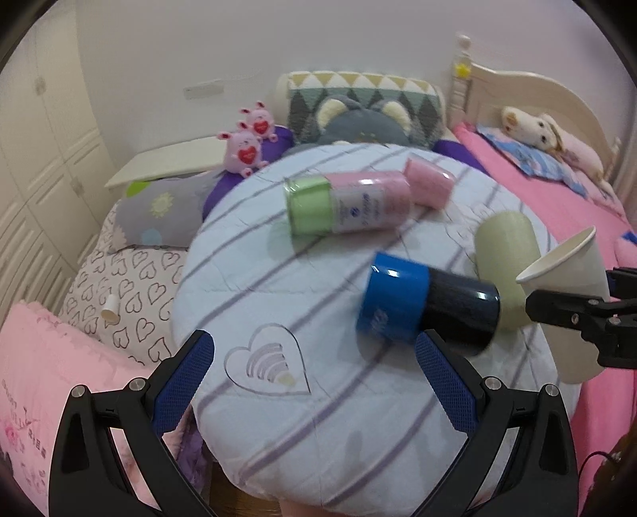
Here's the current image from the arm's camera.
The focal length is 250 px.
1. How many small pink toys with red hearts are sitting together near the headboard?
Two
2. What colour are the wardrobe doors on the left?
White or cream
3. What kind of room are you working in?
A bedroom
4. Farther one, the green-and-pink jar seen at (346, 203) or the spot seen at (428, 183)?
The spot seen at (428, 183).
